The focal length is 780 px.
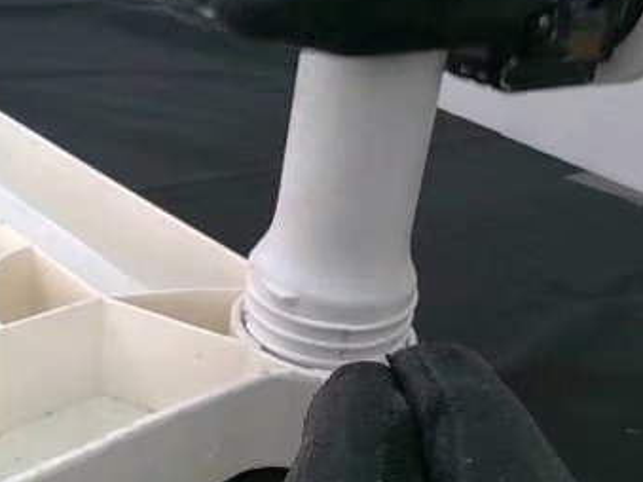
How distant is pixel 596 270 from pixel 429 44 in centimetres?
30.2

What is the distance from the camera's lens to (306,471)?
0.233 feet

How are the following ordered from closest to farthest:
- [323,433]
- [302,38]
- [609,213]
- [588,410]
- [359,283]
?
[323,433]
[302,38]
[359,283]
[588,410]
[609,213]

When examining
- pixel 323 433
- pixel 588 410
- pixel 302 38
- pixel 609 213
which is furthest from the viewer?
pixel 609 213

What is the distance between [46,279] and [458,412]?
0.665 feet

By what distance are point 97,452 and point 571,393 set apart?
0.21m

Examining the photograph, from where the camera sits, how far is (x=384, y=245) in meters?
0.21

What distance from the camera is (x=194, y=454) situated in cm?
20.2

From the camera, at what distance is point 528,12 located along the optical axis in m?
0.18

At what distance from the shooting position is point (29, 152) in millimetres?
334

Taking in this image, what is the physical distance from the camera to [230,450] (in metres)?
0.21

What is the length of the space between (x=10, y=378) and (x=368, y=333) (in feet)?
0.33

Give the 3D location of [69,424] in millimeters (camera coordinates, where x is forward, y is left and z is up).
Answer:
(230, 74, -54)

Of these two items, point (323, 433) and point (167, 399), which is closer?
point (323, 433)

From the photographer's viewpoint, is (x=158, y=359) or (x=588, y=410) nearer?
(x=158, y=359)

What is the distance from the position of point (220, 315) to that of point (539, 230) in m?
0.28

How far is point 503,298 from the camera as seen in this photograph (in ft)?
1.26

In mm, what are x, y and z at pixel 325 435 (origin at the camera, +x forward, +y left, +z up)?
(75, 0, -19)

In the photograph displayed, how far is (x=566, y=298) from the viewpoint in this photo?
0.40 meters

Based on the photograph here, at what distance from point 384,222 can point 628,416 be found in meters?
0.16

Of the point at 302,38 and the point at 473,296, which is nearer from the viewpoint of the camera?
the point at 302,38

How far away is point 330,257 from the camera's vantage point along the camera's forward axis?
0.691ft

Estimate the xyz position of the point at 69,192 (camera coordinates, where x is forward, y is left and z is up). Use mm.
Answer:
(318, 100, 18)
